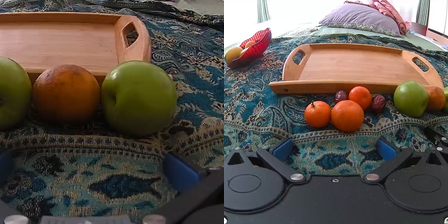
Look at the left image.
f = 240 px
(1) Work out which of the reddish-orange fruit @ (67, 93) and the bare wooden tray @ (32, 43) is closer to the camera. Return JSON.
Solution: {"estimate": "reddish-orange fruit"}
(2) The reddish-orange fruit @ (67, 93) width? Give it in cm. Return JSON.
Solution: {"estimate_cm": 4.9}
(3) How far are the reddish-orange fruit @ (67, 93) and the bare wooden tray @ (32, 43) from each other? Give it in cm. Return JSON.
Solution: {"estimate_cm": 18.2}
